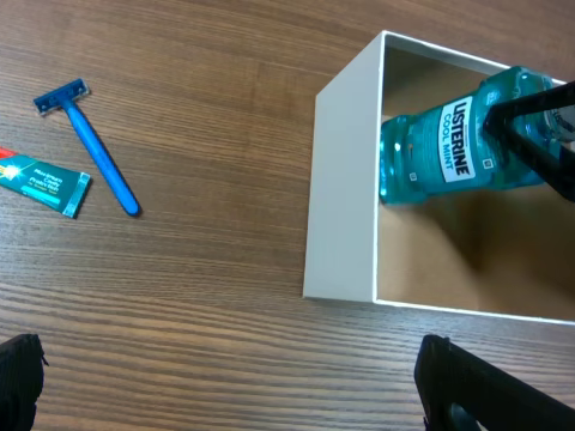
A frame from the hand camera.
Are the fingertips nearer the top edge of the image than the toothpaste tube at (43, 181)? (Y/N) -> N.
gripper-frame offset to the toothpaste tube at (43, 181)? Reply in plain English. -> It's 0.136 m to the left, 0.028 m down and 0.192 m forward.
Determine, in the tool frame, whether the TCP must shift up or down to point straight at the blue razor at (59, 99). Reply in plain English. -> To aim directly at the blue razor at (59, 99), the end effector must shift, in its own frame, up.
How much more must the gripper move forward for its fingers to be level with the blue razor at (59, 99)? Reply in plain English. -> It's 0.232 m.
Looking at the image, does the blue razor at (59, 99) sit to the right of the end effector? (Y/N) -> N
